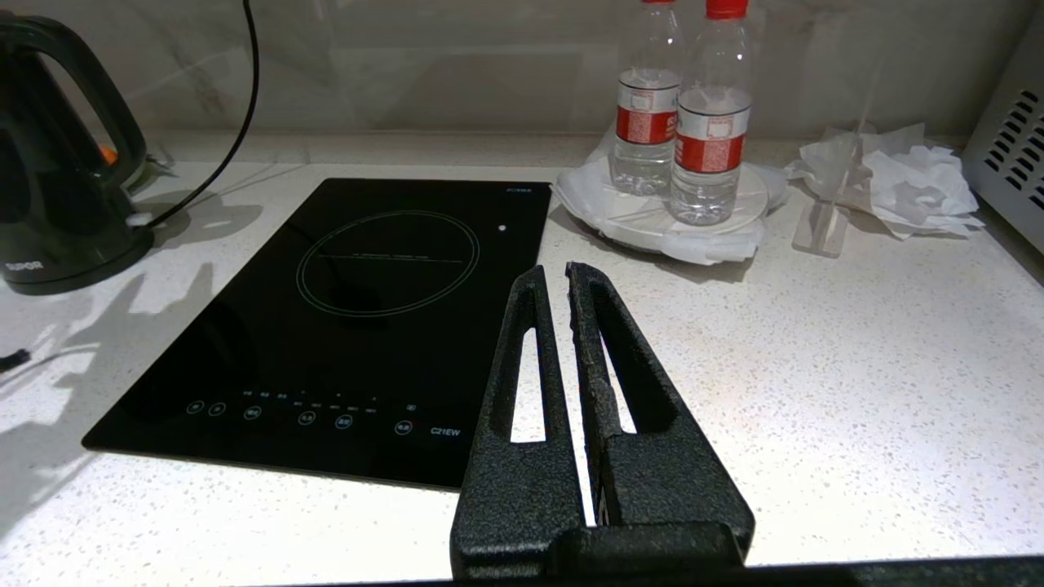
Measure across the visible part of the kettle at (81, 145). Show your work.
True size ≈ 24.4 cm
Edge pixels: (81, 39), (81, 286)
Size in pixels = 286 - 39 = 247 px
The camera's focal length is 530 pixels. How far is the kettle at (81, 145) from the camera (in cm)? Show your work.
Depth = focal length · true size / size in pixels = 530 · 24.4 / 247 = 52.4 cm
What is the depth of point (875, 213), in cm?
53.4
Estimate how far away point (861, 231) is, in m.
0.552
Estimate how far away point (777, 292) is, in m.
0.484
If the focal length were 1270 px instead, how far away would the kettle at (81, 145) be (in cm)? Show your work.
Depth = focal length · true size / size in pixels = 1270 · 24.4 / 247 = 125.5 cm
